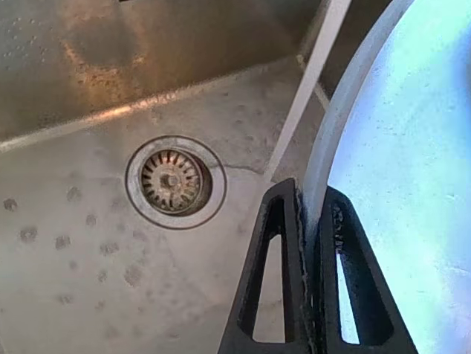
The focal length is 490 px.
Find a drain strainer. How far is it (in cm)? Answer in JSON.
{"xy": [174, 170], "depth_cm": 59.1}
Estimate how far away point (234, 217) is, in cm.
59.2
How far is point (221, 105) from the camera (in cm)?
64.4
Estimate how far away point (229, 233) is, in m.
0.582
